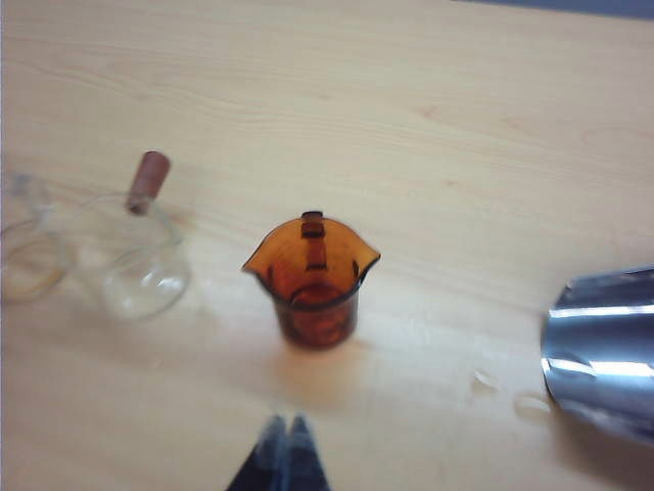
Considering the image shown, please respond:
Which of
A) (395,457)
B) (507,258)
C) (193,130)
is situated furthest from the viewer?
(193,130)

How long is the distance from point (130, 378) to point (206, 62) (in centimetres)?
31.3

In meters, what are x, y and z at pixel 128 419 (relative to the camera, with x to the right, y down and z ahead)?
(-0.113, 0.097, 0.258)

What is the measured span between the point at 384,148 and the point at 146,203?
7.38 inches

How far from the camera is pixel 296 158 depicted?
374mm

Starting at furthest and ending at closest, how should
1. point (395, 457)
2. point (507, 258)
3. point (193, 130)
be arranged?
point (193, 130)
point (507, 258)
point (395, 457)

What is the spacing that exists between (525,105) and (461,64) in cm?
7.7

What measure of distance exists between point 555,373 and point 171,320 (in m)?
0.229

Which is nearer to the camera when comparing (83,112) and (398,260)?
(398,260)

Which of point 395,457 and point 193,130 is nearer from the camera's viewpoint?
point 395,457

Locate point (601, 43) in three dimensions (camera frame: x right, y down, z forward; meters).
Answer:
(0.263, -0.197, 0.457)

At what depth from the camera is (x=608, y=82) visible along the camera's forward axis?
0.421 metres

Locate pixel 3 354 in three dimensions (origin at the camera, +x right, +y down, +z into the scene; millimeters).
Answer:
(-199, 67, 282)

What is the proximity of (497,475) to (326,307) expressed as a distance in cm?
12.3

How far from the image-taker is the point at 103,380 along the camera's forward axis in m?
0.271

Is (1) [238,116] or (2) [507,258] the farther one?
(1) [238,116]

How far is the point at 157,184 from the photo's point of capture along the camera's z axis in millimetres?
305

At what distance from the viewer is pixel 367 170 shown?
1.195ft

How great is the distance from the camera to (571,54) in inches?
17.62

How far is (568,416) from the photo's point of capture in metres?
0.253

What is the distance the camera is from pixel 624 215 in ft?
1.091

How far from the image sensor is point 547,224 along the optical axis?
1.080ft

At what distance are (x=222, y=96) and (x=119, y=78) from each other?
4.19 inches
